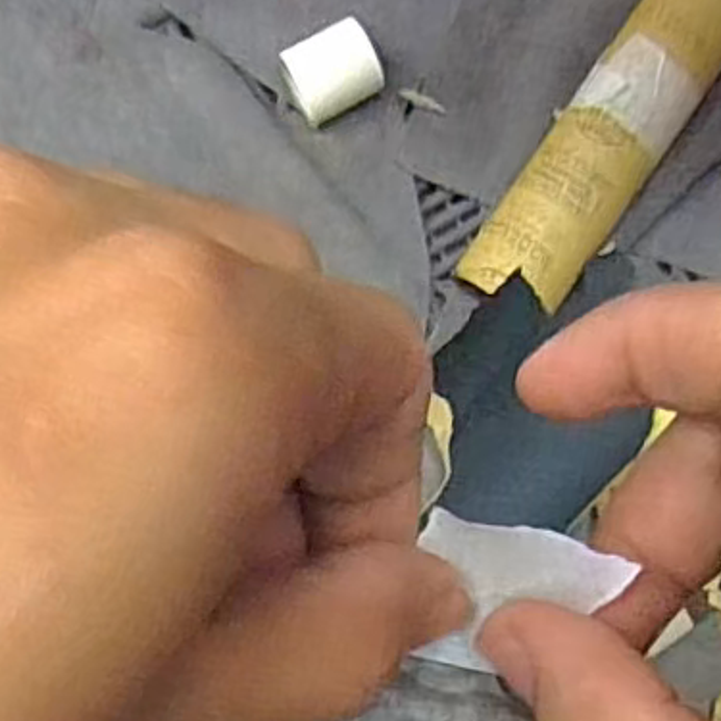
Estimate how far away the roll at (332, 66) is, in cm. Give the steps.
Edge pixels: (289, 99), (377, 50)
Actual size ≈ 6.1 cm
Apparent size = √((377 - 289)² + (99 - 50)²) = 101 px
Focal length ≈ 1070 px
Depth = focal length · actual size / apparent size = 1070 · 6.1 / 101 = 64.6 cm
